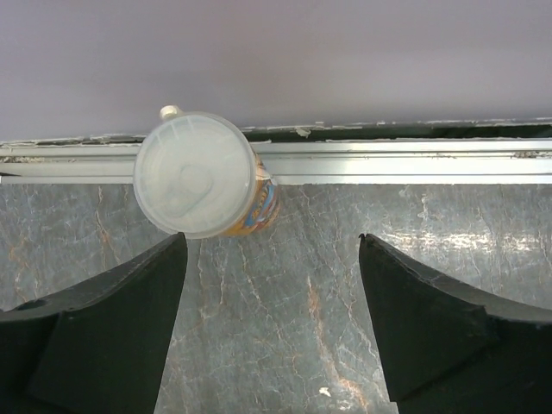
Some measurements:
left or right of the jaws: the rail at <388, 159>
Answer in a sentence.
With respect to the fingers, the rail at <388, 159> is located on the right.
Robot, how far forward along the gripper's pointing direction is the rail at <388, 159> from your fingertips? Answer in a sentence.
The fingertips would come level with the rail at <388, 159> after a forward move of 175 mm.
